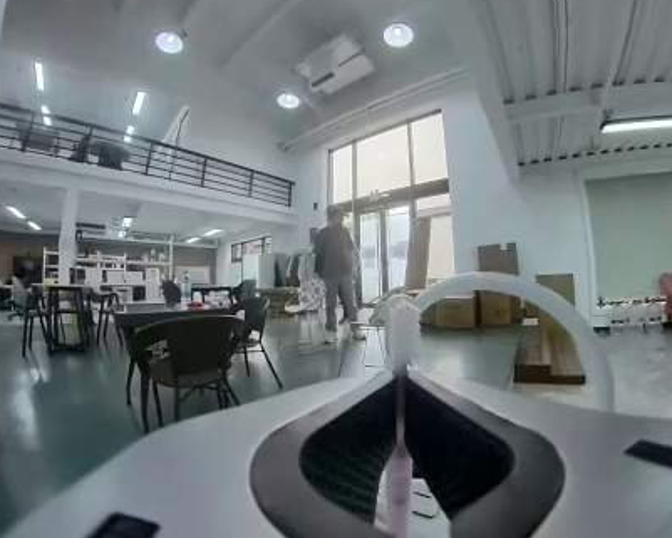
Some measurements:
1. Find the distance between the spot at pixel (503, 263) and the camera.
Roughly 349.5 cm from the viewpoint.
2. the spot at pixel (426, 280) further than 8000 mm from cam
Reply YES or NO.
NO.
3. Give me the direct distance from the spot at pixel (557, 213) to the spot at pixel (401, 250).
Just about 314.6 cm.
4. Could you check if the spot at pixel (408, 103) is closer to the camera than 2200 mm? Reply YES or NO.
NO.
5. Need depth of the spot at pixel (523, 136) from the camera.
248.1 cm.
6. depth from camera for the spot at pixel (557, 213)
Roughly 301.3 cm.
